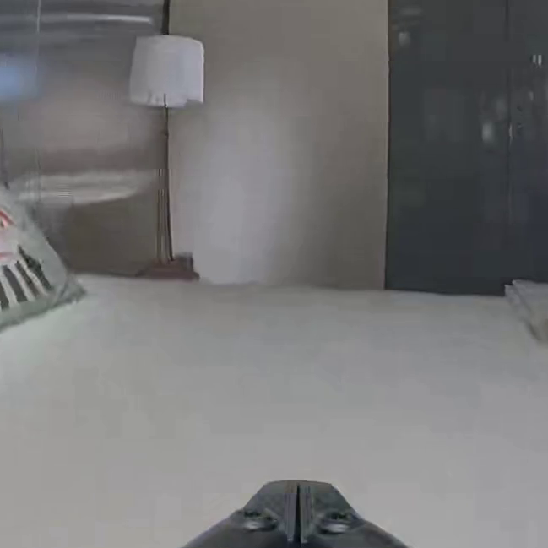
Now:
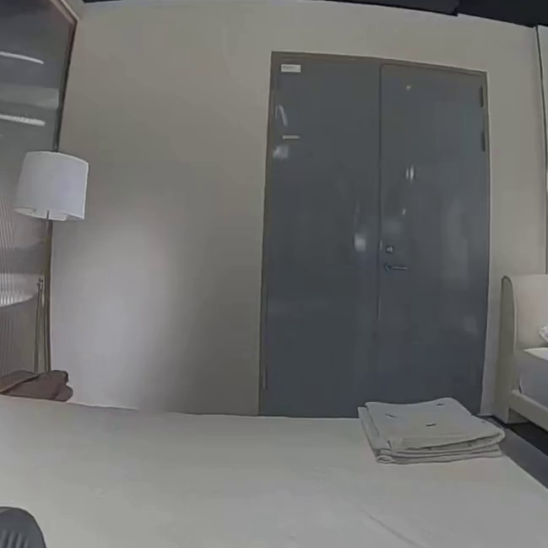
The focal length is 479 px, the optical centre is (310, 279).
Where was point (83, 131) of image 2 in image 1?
[193, 18]
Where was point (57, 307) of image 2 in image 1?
[178, 195]
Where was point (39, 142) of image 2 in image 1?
[147, 33]
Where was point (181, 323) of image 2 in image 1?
[305, 206]
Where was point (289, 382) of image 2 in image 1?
[418, 272]
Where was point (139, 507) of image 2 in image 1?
[291, 383]
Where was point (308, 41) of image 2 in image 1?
out of view
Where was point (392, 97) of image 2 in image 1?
out of view
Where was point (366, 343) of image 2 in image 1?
[496, 228]
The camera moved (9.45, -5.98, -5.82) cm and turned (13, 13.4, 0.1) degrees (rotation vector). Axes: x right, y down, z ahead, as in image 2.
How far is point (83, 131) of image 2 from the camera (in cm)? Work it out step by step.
Match in image 1: (193, 18)
Lens distortion: too large to triangulate
Depth ≈ 279.4 cm
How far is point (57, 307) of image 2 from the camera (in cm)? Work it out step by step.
Match in image 1: (178, 195)
Lens distortion: too large to triangulate
Depth ≈ 277.9 cm
